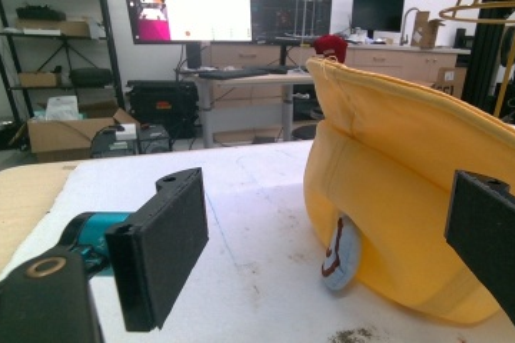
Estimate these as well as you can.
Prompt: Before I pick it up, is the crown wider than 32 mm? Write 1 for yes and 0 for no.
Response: 0

